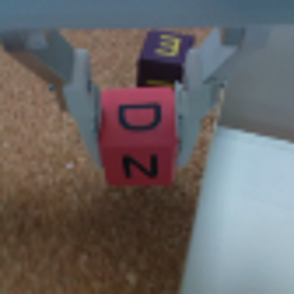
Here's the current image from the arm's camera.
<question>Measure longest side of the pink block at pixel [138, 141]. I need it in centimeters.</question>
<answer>5.1 cm</answer>
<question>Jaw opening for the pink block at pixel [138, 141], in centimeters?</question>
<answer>3.2 cm</answer>
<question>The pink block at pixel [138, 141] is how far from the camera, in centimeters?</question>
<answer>17.0 cm</answer>
